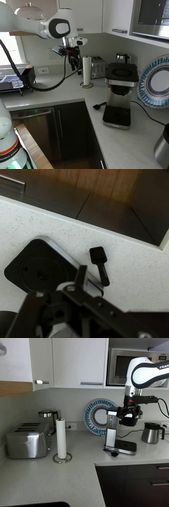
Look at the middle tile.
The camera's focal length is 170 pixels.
Nearer to camera: the black scoop near (99, 259), or point (118, 297)?
the black scoop near (99, 259)

Which is farther from the spot the photo was taken from, point (123, 211) or point (101, 224)?
point (123, 211)

Farther one, point (97, 193) or point (21, 231)?
point (97, 193)

Does the camera see point (105, 232) at a greater distance than point (75, 211)?
no

